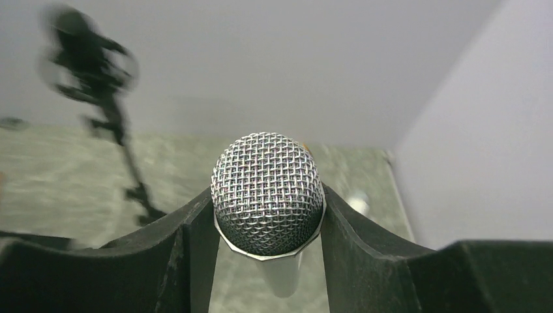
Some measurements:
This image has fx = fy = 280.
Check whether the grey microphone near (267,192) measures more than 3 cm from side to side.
Yes.

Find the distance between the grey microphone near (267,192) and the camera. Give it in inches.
Its depth is about 3.8 in.

